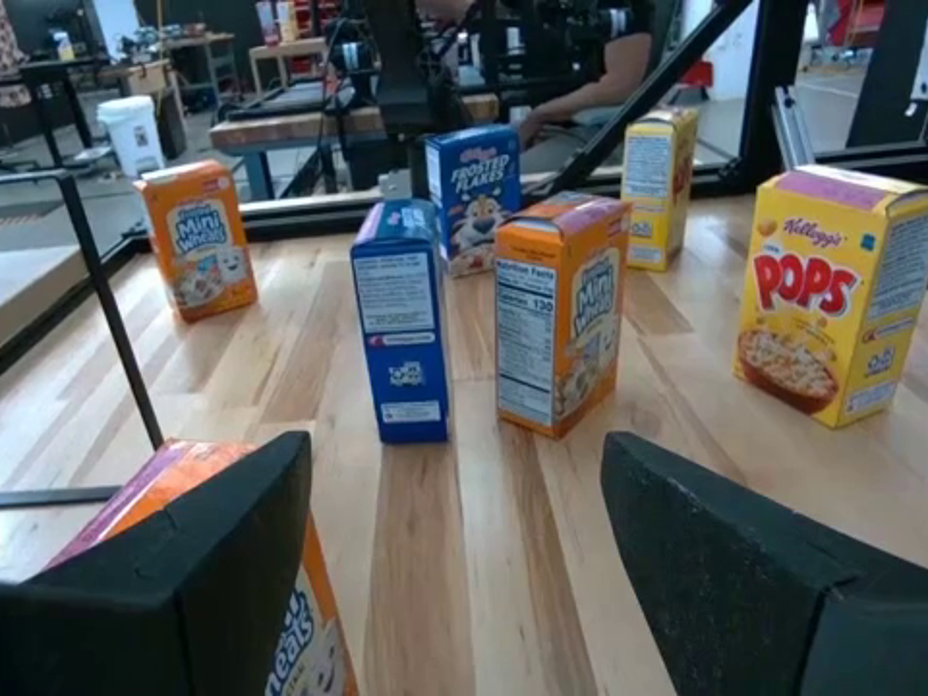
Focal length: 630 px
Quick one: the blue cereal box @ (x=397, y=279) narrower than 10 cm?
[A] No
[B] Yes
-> B
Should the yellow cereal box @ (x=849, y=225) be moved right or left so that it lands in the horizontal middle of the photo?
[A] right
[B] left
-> B
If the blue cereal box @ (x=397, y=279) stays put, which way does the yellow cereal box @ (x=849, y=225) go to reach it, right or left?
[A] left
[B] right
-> A
